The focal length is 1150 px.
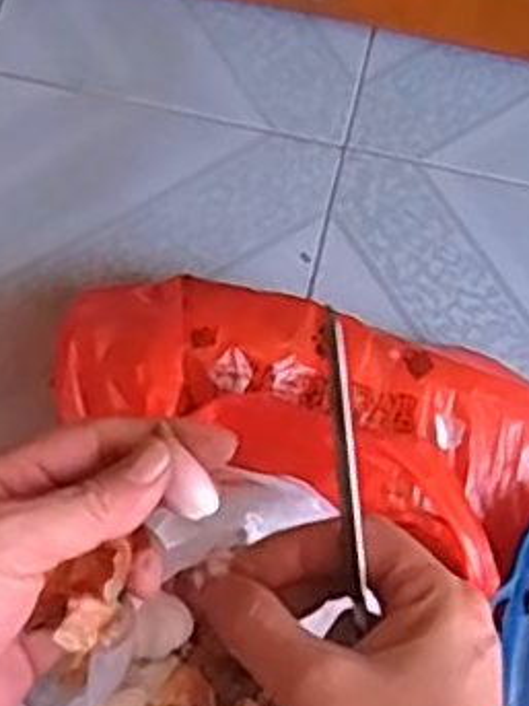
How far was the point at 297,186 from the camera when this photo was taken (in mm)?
875

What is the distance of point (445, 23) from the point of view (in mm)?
867

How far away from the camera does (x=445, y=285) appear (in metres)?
0.841

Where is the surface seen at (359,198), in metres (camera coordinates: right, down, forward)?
(0.073, -0.118, 0.872)

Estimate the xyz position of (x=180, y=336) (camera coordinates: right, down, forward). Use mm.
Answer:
(-54, -11, 744)

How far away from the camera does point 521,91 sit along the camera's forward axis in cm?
89.4

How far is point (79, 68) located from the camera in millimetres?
909

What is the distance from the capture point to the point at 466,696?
1.074 feet

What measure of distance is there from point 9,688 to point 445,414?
1.407ft

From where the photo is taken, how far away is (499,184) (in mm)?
873

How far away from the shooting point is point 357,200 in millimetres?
871

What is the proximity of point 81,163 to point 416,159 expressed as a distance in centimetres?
25.8

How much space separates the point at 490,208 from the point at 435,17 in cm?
15.4

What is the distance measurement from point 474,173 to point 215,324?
25.9 centimetres

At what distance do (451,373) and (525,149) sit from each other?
0.760 ft

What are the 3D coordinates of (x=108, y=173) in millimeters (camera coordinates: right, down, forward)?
(-119, -138, 880)

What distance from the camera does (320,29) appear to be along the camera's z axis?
2.993 ft

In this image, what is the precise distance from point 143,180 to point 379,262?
0.627 feet
